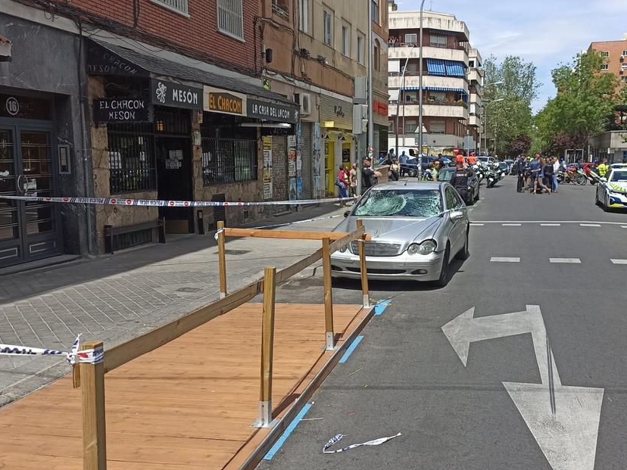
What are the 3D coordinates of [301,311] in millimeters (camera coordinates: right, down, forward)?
(-137, 910, 8114)

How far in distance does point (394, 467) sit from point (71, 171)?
9.21 metres

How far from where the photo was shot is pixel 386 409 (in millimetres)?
4984

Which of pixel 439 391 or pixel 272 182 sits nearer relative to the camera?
pixel 439 391

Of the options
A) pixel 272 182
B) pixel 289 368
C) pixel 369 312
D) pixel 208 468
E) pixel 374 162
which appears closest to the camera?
pixel 208 468

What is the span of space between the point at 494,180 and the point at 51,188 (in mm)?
33793

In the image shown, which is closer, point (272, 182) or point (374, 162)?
point (272, 182)

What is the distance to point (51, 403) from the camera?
5176mm

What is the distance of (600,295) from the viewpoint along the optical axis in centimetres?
885

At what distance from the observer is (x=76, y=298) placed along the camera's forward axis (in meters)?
8.71

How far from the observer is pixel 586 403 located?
5.00 meters

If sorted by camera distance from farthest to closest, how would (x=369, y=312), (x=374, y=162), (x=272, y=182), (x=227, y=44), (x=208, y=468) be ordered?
(x=374, y=162)
(x=272, y=182)
(x=227, y=44)
(x=369, y=312)
(x=208, y=468)

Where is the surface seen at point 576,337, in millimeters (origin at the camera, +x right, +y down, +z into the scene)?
(2678, 1041, 6825)

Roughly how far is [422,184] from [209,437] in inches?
312

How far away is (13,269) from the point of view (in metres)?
10.5

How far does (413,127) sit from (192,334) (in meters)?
73.9

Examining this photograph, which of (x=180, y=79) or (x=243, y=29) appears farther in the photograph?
(x=243, y=29)

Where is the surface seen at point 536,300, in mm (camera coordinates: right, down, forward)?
(2852, 833, 8597)

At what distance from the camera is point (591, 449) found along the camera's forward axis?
4206 mm

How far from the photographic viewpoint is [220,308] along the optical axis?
4.00 meters

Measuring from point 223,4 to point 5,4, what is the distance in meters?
8.09

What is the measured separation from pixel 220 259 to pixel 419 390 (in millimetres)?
3792

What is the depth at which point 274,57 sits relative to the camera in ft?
67.4
